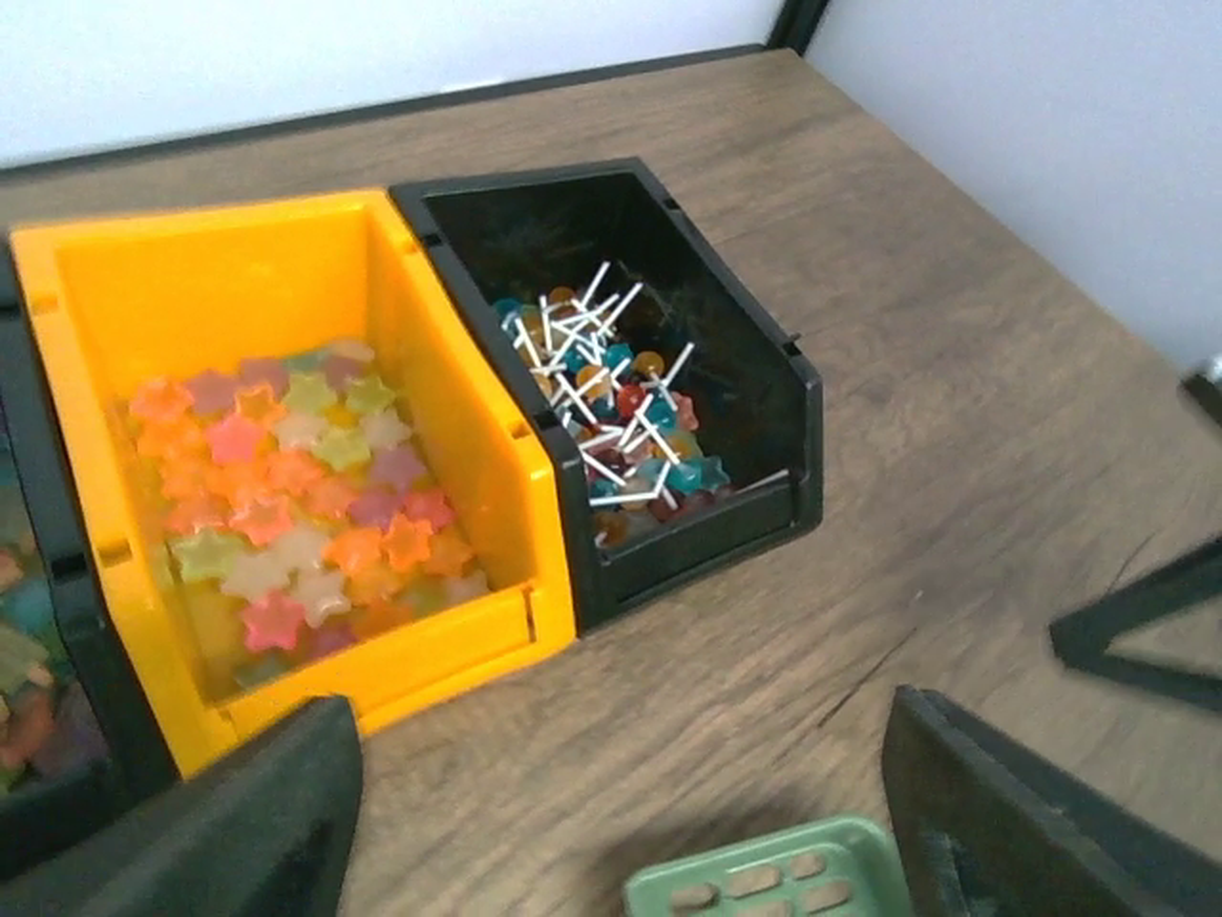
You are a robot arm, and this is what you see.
What does the black plastic bin at (x=520, y=234) measure lengthwise?
1: 542 millimeters
2: 183 millimeters
3: 315 millimeters
4: 931 millimeters
-> 2
Determine the physical width of the yellow plastic bin at (x=138, y=300).
1: 196 millimeters
2: 119 millimeters
-> 2
distance from camera to the yellow plastic bin at (x=138, y=300)?
1: 65 millimeters
2: 129 millimeters
3: 255 millimeters
-> 3
How far apart, point to point, are the black plastic bin at (x=520, y=234) and the yellow plastic bin at (x=138, y=300)?
1: 235 millimeters
2: 151 millimeters
-> 2
